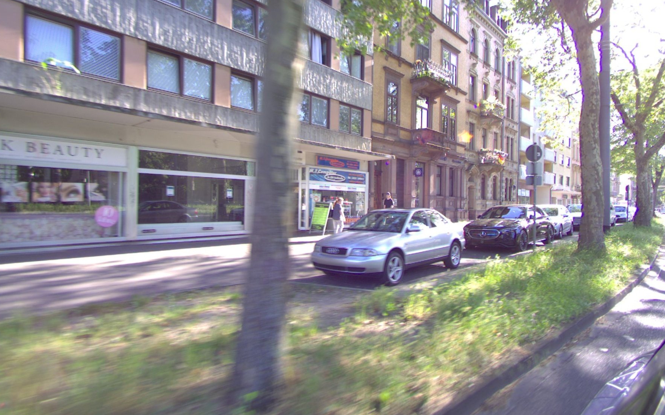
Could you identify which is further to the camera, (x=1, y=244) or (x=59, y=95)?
(x=1, y=244)

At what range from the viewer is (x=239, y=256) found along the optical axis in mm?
9660

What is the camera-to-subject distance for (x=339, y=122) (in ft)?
58.2

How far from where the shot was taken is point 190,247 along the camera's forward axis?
35.5 feet

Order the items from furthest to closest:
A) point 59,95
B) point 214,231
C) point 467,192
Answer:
point 467,192 → point 214,231 → point 59,95

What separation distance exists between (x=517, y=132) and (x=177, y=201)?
31882 millimetres

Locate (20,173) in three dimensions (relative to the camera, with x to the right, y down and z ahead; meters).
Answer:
(-16.22, -1.69, 18.78)

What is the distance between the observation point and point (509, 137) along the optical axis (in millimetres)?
35276

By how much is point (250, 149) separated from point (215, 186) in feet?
16.4

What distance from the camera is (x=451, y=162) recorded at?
86.2 ft

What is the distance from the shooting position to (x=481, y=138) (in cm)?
3027

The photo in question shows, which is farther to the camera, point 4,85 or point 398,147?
point 398,147

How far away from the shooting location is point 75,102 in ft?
28.0

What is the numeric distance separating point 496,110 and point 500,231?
21.6 m

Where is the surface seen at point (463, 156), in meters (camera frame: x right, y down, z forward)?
(9.59, -3.62, 27.57)

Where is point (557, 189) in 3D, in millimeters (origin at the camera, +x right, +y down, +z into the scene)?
(27890, -2227, 47074)

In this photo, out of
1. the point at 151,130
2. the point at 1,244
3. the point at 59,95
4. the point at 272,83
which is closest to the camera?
the point at 272,83

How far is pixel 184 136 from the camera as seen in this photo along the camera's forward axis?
1219cm

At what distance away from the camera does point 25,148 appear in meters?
9.13

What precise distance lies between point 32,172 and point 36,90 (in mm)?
13061

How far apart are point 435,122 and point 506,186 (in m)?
13.6

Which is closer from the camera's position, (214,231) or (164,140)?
(164,140)

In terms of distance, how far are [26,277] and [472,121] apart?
94.3 ft
